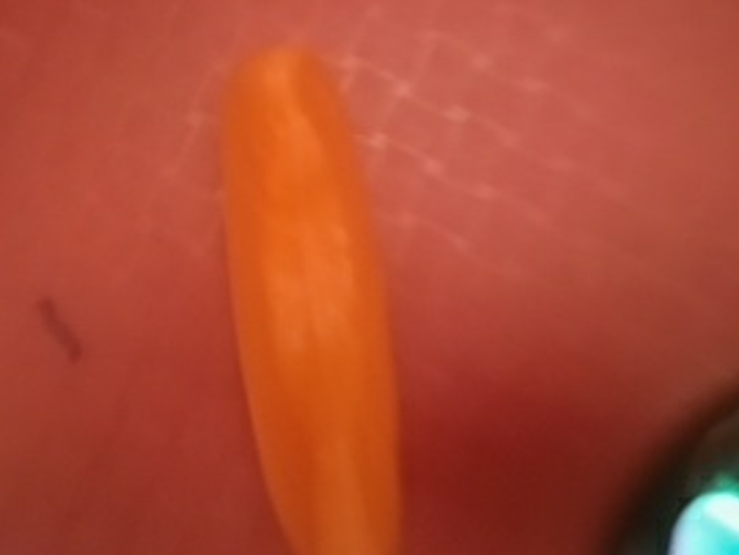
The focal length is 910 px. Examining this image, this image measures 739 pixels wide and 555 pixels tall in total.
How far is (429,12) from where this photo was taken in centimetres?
12.7

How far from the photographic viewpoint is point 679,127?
0.425 ft

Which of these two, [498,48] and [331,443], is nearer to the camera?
[331,443]

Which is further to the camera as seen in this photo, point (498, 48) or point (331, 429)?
point (498, 48)

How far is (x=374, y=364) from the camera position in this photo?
10.9 cm

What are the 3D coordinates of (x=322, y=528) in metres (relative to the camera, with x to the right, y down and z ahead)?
(-0.005, 0.029, 0.106)

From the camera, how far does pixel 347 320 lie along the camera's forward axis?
10.7cm

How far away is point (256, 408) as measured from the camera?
0.110 meters

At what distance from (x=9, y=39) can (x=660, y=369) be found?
10.4 centimetres

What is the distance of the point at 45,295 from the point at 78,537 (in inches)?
1.37

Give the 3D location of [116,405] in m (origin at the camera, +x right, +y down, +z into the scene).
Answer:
(-0.036, 0.018, 0.128)

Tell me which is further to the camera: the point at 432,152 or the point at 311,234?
the point at 432,152

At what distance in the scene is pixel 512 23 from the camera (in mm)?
127

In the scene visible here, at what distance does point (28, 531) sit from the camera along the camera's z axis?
0.128m

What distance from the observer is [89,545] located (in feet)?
0.422

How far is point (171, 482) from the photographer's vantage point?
0.129 metres

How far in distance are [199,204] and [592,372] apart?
0.061 m

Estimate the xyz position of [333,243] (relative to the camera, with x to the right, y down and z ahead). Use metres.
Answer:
(-0.004, -0.004, 0.106)

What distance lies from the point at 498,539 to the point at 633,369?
31 millimetres

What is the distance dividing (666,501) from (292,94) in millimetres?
80

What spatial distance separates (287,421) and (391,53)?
54mm
